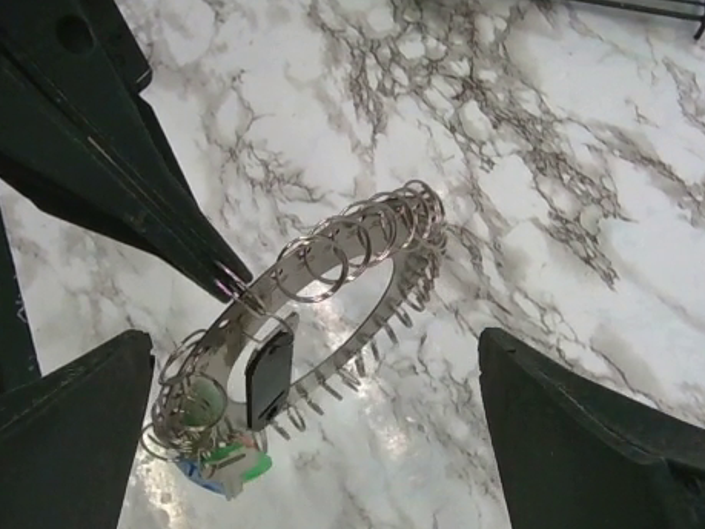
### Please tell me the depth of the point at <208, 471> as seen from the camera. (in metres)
Roughly 0.222 metres.

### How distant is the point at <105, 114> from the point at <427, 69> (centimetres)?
Roughly 39.5 centimetres.

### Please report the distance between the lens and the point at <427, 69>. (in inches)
Roughly 19.8 inches.

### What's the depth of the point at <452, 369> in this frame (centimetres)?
Roughly 39.4 centimetres.

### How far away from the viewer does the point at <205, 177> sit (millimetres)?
Roughly 465 millimetres.

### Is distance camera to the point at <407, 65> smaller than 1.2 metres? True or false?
True.

